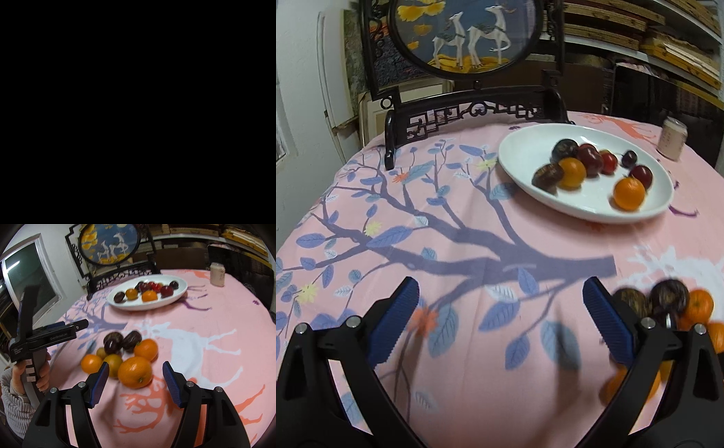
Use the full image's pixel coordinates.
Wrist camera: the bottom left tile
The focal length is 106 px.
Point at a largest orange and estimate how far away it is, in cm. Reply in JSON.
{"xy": [135, 372], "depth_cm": 12.2}
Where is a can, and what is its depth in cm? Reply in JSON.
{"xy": [217, 274], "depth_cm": 25.4}
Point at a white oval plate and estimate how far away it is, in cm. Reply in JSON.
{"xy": [181, 293], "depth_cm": 22.1}
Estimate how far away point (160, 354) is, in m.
0.168
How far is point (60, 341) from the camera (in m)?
0.124
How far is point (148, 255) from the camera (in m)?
0.403
